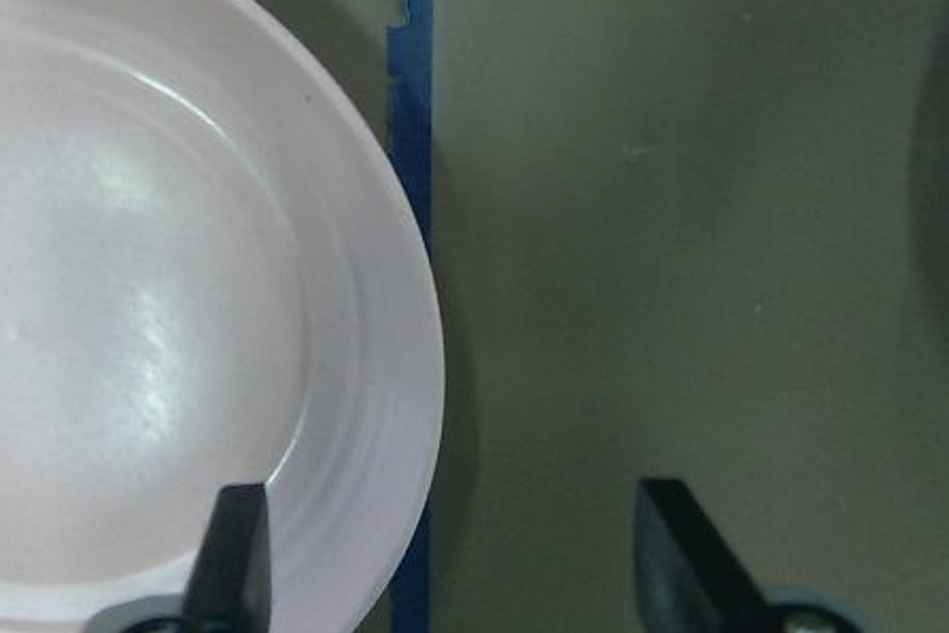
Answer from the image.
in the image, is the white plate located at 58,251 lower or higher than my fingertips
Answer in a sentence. The white plate located at 58,251 is higher in the image.
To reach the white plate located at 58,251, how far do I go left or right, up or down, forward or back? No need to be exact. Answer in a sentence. To bring the fingertips to the white plate located at 58,251, the gripper must move 9 centimetres left, 3 centimetres up and 7 centimetres forward.
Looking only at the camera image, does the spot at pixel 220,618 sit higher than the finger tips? No.
